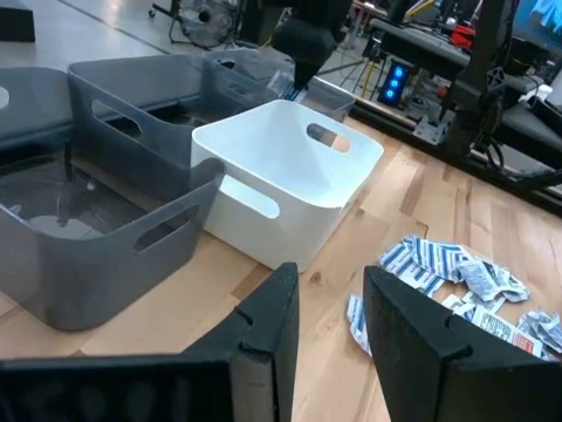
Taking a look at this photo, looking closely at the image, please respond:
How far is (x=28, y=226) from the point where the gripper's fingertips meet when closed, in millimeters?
163

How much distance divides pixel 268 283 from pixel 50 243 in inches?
5.87

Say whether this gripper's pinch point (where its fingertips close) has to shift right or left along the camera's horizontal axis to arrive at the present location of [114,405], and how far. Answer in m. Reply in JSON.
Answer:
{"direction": "left", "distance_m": 0.032}

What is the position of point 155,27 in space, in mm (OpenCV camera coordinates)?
(-1342, -1962, 4128)

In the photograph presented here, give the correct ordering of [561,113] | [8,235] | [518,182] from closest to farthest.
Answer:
[8,235]
[518,182]
[561,113]

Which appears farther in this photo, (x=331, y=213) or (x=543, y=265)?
(x=543, y=265)

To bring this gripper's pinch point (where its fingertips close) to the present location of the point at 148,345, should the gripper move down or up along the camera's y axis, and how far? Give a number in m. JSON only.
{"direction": "down", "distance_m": 0.065}

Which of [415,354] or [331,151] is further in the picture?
[331,151]

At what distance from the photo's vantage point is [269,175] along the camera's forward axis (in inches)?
18.13

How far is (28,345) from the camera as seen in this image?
8.87 inches

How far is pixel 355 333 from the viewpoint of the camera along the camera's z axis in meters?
0.297

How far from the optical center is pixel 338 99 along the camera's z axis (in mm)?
573

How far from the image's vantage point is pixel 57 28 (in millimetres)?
3235

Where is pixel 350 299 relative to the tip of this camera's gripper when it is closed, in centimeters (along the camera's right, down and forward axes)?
(4.6, 5.8, 22.1)

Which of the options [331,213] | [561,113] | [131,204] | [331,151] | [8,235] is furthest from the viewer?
[561,113]

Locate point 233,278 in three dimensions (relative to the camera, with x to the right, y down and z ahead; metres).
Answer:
(-0.038, 0.055, 0.311)

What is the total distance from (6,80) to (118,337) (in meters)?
0.226

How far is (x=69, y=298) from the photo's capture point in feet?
0.711

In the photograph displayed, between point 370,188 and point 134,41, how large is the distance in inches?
144.94

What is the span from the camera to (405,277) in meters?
0.373

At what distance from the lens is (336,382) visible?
26.0 cm

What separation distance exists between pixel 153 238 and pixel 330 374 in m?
0.157

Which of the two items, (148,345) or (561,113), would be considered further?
(561,113)

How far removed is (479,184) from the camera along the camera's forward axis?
70.1cm

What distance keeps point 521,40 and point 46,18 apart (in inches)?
145.40

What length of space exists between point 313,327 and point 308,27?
0.998ft

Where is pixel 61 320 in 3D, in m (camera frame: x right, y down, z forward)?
(-0.130, 0.065, 0.229)
